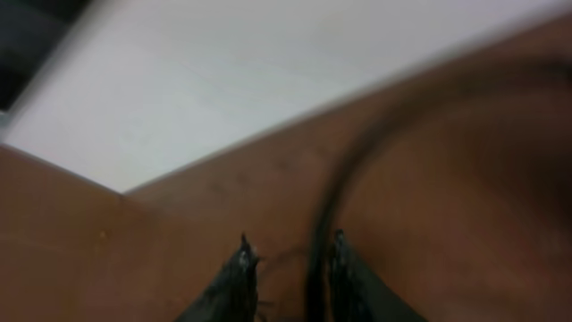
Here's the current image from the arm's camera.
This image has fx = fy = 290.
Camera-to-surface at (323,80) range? 0.530 m
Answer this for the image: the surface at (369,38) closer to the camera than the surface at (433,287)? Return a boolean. false
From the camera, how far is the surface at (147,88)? 0.581 m
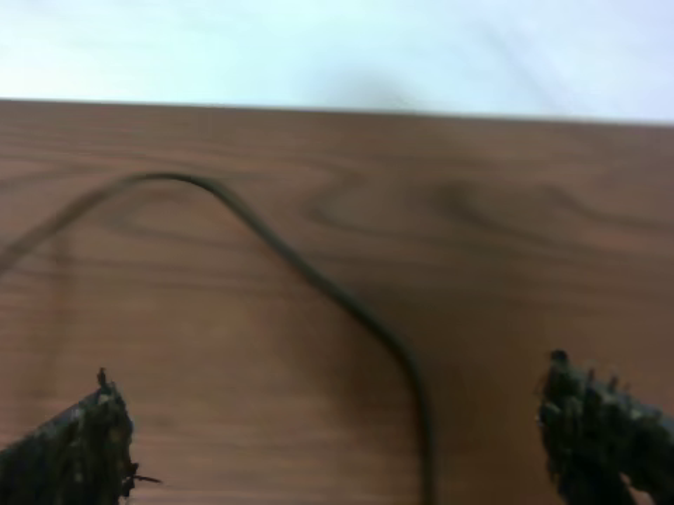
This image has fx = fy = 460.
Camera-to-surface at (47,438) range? 0.070 m
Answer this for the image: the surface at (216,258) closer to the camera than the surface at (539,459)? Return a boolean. false
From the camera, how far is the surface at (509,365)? 0.254 m
